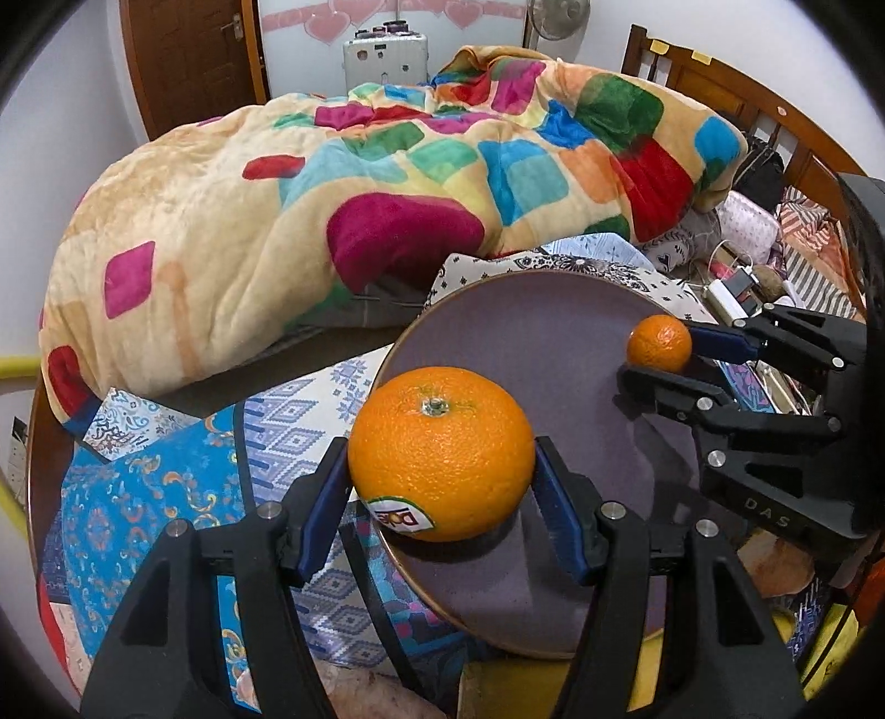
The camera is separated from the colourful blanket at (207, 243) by 28.1 cm.
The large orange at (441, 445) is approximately 5.7 cm in width.
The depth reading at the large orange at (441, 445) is 9.0 cm.
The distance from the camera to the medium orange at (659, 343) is 13.7 cm.
